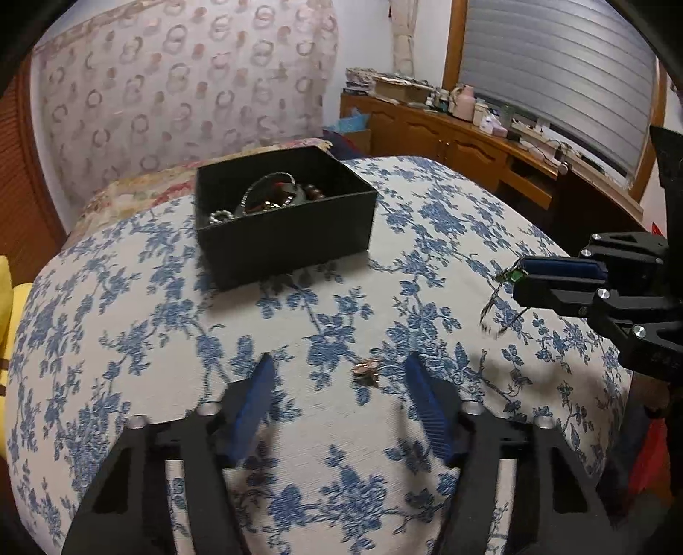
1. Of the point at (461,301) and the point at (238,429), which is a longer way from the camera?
The point at (461,301).
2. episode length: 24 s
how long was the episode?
24 s
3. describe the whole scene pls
A room seen from a gripper camera, with a blue and white floral surface holding an open black box of jewellery and a small metallic piece. Another gripper on the right has thin dark and green strands at its tip. Behind are a patterned curtain, a cluttered wooden cabinet and a window with grey blinds.
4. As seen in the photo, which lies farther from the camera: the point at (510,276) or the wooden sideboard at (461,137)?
The wooden sideboard.
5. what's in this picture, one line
A gripper over a surface with blue floral fabric, with a small shiny piece between its fingers and an open black box of jewellery behind it.
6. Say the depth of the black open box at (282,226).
0.165 m.
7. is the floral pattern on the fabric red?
No, it's blue.
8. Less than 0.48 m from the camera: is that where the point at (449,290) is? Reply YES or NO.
YES.
